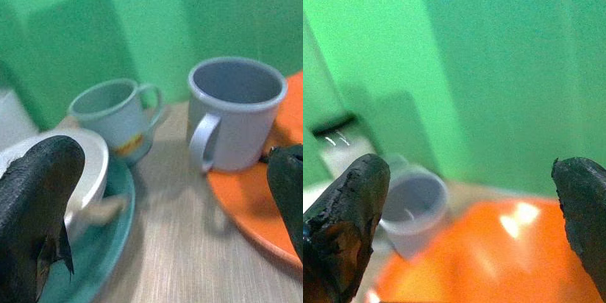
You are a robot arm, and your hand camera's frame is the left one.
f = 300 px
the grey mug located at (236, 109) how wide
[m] about 0.071 m
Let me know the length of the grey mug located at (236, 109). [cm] about 10.7 cm
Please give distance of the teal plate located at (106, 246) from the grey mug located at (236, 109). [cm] about 14.7 cm
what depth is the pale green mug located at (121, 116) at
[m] about 0.318 m
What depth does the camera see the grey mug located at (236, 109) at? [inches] about 8.8 in
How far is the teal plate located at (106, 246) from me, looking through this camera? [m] about 0.239 m
